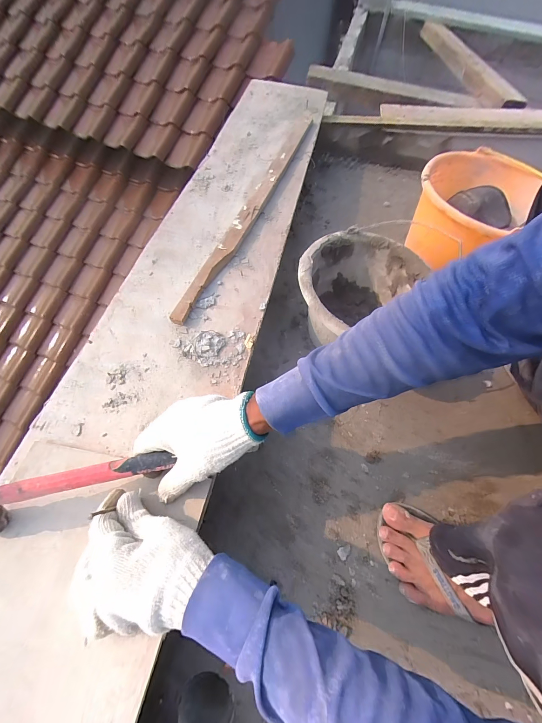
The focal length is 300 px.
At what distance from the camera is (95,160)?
77.62 inches

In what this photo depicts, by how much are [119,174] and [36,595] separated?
2454mm

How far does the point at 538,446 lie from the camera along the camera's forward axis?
1.850ft

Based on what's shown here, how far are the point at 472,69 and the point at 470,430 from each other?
1914mm

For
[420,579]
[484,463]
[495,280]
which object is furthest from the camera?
[484,463]

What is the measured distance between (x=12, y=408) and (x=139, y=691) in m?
2.35

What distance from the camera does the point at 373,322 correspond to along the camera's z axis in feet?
0.98

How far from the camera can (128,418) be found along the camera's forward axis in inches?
16.28

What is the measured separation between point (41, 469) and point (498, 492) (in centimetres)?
70.6

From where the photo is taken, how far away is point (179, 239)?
1.930 feet

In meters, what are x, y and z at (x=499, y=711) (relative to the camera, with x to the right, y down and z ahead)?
(0.297, 0.454, 0.386)

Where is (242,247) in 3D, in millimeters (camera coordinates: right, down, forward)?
(-55, -221, 577)

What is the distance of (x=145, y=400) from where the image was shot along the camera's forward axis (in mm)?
427

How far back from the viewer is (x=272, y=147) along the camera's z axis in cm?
75.9

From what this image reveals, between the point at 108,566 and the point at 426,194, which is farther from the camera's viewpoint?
the point at 426,194

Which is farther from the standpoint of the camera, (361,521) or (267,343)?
(267,343)

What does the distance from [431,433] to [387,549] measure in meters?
0.24

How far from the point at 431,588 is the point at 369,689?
0.28 metres

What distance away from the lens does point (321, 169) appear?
96.8 cm

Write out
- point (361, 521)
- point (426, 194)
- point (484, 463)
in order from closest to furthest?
1. point (361, 521)
2. point (484, 463)
3. point (426, 194)

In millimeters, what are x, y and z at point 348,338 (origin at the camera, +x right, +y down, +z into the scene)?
(81, -23, 308)

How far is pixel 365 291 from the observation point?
656mm

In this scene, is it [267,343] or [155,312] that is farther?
[267,343]
